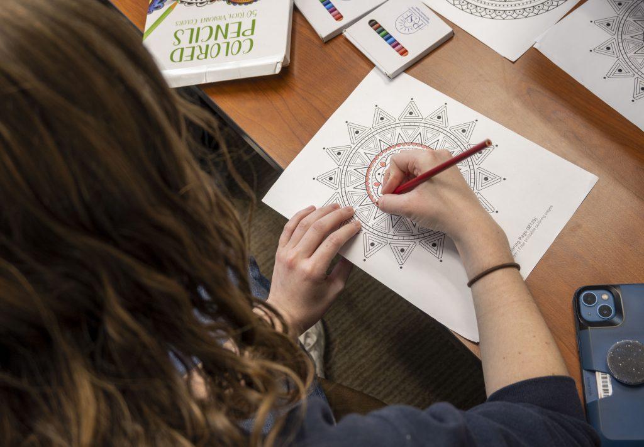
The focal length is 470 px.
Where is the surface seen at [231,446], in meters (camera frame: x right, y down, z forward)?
(-0.08, 0.19, 0.40)

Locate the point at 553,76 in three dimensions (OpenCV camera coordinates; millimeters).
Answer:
(332, -211, 672)

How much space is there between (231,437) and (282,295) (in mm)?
256

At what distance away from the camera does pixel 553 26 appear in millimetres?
682

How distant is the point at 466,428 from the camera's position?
1.44 ft

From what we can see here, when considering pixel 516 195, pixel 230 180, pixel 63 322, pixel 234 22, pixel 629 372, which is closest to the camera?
pixel 63 322

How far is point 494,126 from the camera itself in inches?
25.8

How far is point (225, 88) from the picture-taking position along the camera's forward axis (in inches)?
29.0

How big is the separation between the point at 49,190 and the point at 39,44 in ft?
0.32

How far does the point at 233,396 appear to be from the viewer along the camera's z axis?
17.5 inches

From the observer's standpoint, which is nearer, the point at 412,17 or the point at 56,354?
the point at 56,354

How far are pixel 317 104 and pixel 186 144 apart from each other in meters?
0.31

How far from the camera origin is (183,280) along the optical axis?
1.38ft

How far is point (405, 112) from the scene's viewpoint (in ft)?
2.24

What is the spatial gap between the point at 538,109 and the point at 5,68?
62cm

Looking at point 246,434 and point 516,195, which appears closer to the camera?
point 246,434

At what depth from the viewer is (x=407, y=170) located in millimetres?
625

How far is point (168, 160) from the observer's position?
1.26 feet

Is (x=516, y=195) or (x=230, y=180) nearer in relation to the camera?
(x=516, y=195)

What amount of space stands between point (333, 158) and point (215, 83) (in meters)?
0.23

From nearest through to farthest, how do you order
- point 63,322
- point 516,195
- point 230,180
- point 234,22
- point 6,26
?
point 6,26, point 63,322, point 516,195, point 234,22, point 230,180

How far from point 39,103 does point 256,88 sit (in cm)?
45

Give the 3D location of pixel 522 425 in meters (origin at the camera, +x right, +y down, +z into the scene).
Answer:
(0.20, 0.20, 0.47)
